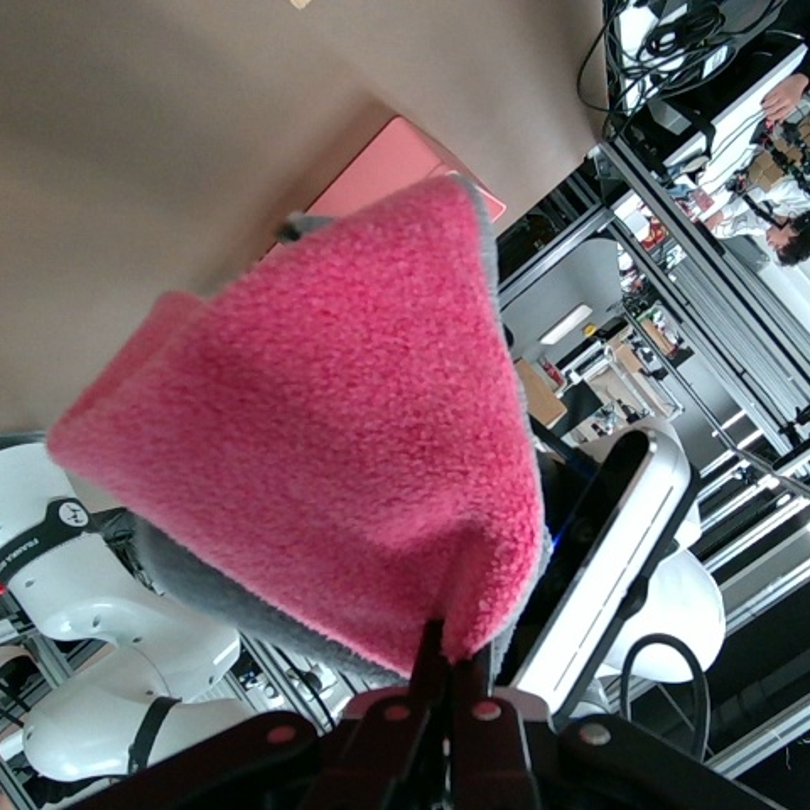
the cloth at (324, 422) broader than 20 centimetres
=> no
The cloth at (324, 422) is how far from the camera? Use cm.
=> 14.7
